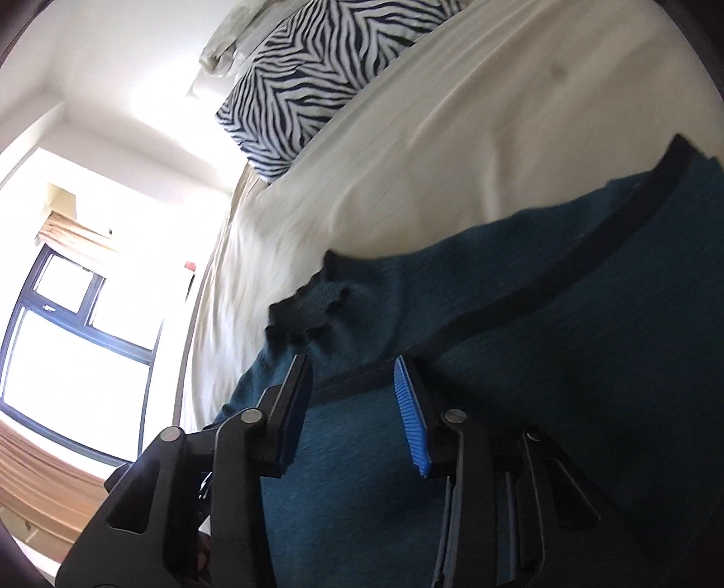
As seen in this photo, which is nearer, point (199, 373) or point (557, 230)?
point (557, 230)

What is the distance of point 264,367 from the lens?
0.771 ft

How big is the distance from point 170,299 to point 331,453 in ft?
8.423

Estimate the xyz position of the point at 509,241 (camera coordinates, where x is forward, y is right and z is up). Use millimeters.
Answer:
(107, 66, 22)

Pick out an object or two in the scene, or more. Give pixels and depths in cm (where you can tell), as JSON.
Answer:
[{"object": "window", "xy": [68, 326]}, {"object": "collar", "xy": [312, 303], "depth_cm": 20.6}, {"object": "sweater", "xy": [566, 339], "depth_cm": 7.7}]

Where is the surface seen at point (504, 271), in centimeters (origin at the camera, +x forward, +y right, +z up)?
(10.5, 6.1, 0.9)

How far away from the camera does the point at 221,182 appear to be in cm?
182.4

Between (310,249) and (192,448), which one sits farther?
(310,249)

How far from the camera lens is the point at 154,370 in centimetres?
174.4

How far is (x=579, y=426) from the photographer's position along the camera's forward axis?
0.062 m

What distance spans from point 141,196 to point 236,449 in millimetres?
2136

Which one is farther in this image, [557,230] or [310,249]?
[310,249]

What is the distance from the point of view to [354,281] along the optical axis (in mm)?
176

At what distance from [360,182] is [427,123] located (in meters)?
0.081

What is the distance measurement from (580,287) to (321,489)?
0.525 feet

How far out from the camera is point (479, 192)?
13.0cm

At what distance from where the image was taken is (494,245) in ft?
0.370

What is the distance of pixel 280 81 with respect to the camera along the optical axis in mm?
433
